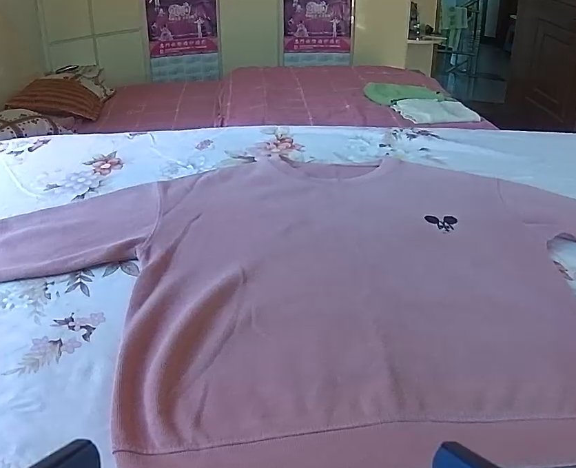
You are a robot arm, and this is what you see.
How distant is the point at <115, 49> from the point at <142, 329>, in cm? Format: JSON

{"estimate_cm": 263.3}

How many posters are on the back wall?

There are two posters on the back wall.

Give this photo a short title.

Garment laid out on a floral cloth

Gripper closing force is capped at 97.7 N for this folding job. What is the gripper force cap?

The gripper closing force is capped at 97.7 N.

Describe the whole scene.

A pink long-sleeved top lies spread out on a white floral cloth, with dark gripper tips showing at the bottom edge. Behind it is a reddish-pink covered surface with cushions on the left and green and white cloths on the right. Purple-pink posters hang on the wall at the back, and a dark doorway is at the right.

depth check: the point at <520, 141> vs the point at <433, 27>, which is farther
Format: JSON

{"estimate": "point at <433, 27>"}

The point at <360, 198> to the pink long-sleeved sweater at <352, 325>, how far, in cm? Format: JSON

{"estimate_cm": 24.1}

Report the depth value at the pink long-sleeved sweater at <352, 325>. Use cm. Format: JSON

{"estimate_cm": 41.3}

